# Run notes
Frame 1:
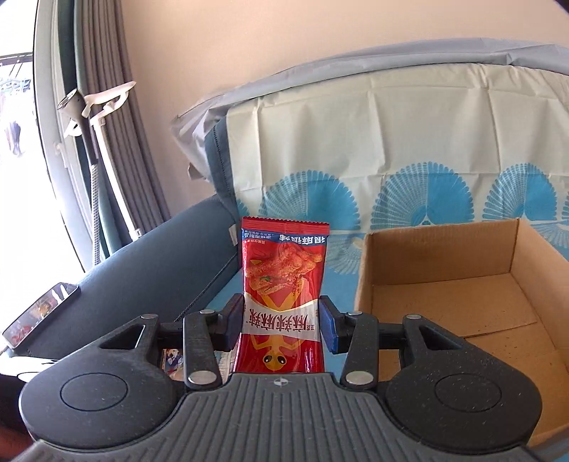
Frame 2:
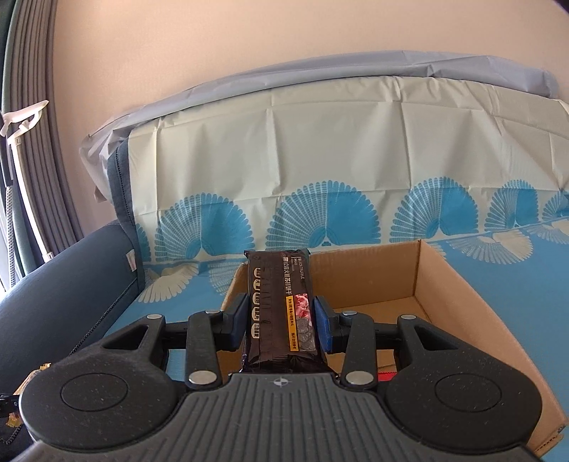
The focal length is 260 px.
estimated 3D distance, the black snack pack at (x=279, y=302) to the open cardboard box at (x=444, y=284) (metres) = 0.27
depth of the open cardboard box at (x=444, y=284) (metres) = 0.30
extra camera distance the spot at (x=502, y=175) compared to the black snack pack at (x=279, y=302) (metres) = 0.41
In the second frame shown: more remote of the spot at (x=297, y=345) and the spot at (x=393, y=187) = spot at (x=393, y=187)
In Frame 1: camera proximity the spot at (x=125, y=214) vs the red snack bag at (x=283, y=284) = red snack bag at (x=283, y=284)
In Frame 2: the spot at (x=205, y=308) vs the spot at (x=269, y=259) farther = spot at (x=205, y=308)
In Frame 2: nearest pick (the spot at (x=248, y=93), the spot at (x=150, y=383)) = spot at (x=150, y=383)
